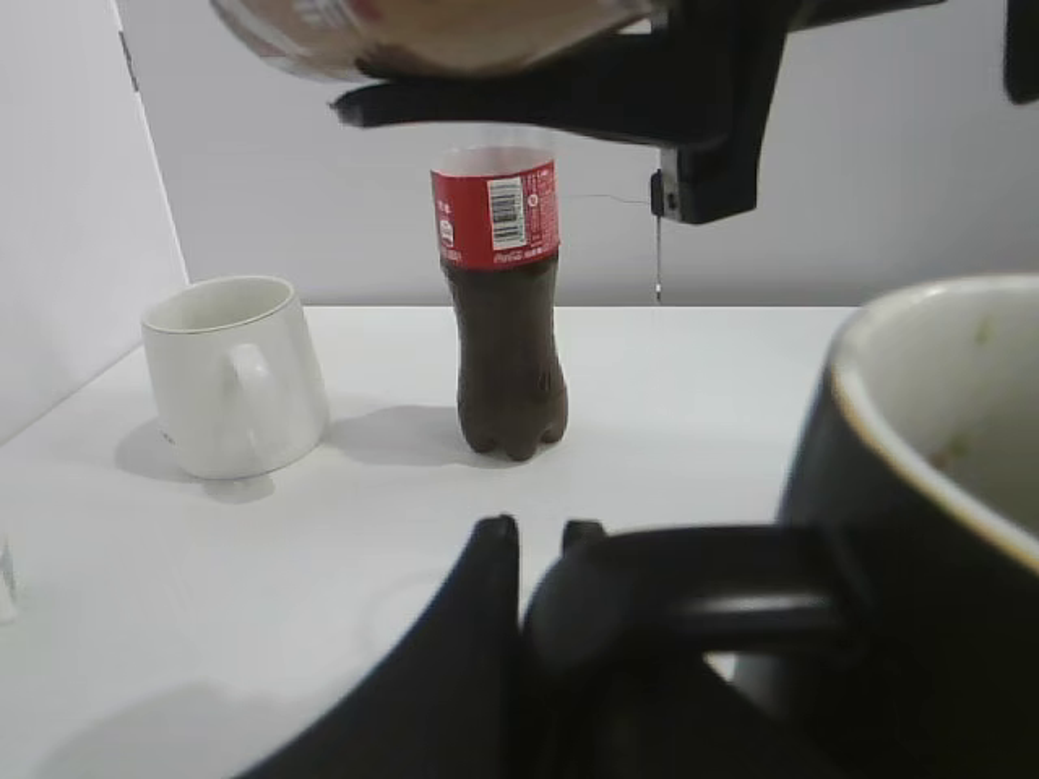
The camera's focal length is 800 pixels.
how far away is the white mug at (x=232, y=361) from the handle at (x=262, y=388)
Answer in a sentence. -> That's roughly 0.020 m.
Give me the longest visible dimension of the cola bottle at (x=492, y=193). Tell me briefly. -> Roughly 0.162 m at its longest.
Ignore everything else; how wide is the cola bottle at (x=492, y=193)? Tell me briefly. -> 0.050 m, roughly.
I'd like to know the width of the handle at (x=262, y=388). Tell me briefly. -> Looks like 0.022 m.
